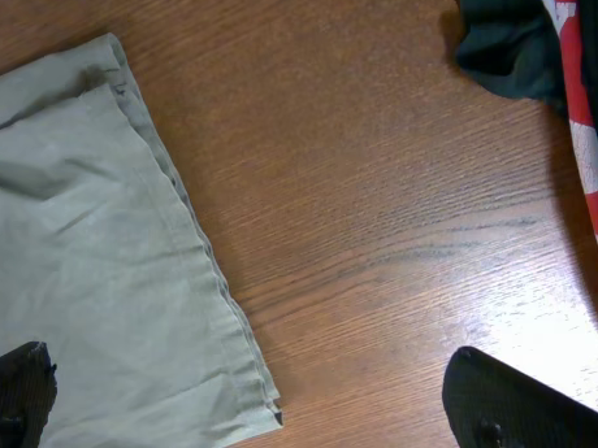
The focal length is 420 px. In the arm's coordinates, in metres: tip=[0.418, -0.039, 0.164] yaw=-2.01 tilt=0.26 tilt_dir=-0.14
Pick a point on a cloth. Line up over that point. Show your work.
Cloth: at (20, 235)
Where the gripper would land: (271, 218)
Offset right in the picture ~ -0.169 m
Offset up in the picture ~ -0.016 m
Picture right, in the arm's axes = (cos(yaw), sin(yaw)) = (cos(-2.01), sin(-2.01)) = (-0.425, -0.905)
Picture up, in the arm's axes = (-sin(yaw), cos(yaw)) = (0.905, -0.425)
Move = offset right * picture right + offset up * picture up = -0.169 * (-0.425, -0.905) + (-0.016) * (0.905, -0.425) = (0.057, 0.160) m
New position = tip + move = (0.418, -0.039) + (0.057, 0.160) = (0.475, 0.121) m
Length of the move = sqrt(0.057**2 + 0.160**2) = 0.170 m
Lined up to begin with (within 0.02 m)? 0.170 >= 0.02, so no
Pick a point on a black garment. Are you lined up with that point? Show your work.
Black garment: at (507, 53)
Where the gripper would land: (271, 218)
Offset right in the picture ~ 0.125 m
Offset up in the picture ~ 0.095 m
Picture right, in the arm's axes = (cos(yaw), sin(yaw)) = (cos(-2.01), sin(-2.01)) = (-0.425, -0.905)
Picture up, in the arm's axes = (-sin(yaw), cos(yaw)) = (0.905, -0.425)
Move = offset right * picture right + offset up * picture up = 0.125 * (-0.425, -0.905) + 0.095 * (0.905, -0.425) = (0.033, -0.153) m
New position = tip + move = (0.418, -0.039) + (0.033, -0.153) = (0.451, -0.192) m
Length of the move = sqrt(0.033**2 + (-0.153)**2) = 0.157 m
Lined up (within 0.02 m)? 0.157 >= 0.02, so no
